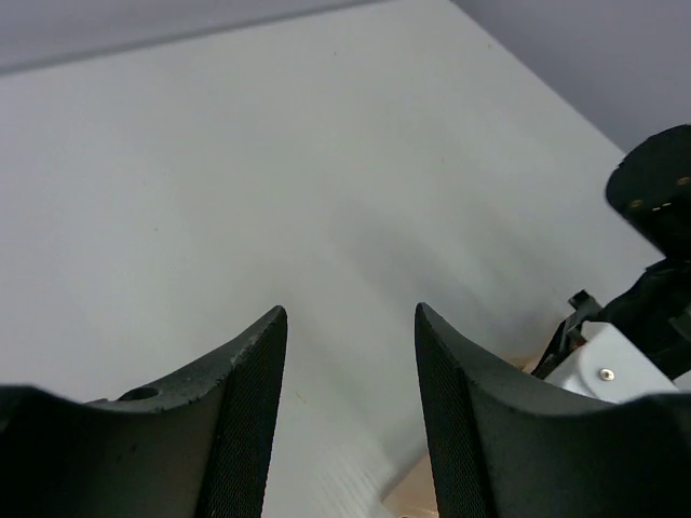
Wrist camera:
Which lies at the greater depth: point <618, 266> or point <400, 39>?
point <400, 39>
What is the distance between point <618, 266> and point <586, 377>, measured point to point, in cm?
34.4
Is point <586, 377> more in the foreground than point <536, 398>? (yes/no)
no
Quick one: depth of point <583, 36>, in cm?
62.5
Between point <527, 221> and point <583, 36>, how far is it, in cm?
36.0
